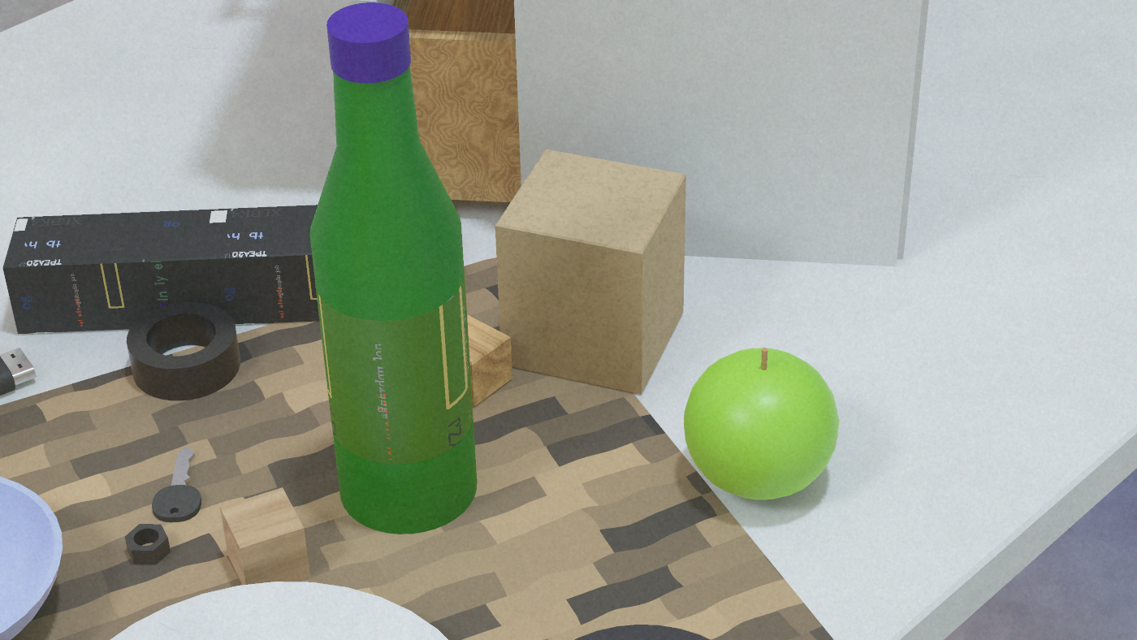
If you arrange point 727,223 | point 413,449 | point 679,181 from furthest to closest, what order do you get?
point 727,223
point 679,181
point 413,449

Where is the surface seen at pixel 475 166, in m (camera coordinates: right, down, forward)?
(-0.047, -0.078, 1.046)

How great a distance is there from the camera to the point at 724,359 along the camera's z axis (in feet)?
2.90

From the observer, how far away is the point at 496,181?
1050 millimetres

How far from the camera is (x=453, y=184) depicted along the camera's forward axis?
41.50 inches

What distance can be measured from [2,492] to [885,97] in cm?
43.5

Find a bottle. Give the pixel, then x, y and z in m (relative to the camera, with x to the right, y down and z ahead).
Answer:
[391,292], at (-0.069, -0.011, 0.805)

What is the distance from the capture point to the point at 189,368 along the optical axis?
37.24 inches

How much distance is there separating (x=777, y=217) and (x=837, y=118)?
0.210ft

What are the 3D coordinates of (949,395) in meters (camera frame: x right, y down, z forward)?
(0.174, 0.034, 0.950)

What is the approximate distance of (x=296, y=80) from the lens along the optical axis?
1.18 meters

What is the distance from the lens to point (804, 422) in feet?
2.82

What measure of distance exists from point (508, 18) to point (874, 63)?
0.30 meters

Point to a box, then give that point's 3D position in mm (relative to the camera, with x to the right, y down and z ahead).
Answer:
[592,269], at (11, -22, 918)

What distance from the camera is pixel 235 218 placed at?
1.00 meters

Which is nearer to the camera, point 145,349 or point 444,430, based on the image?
point 444,430

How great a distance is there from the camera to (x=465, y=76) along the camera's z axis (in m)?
1.01

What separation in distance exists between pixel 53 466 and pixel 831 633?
13.82 inches

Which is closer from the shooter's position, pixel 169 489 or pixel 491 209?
pixel 169 489
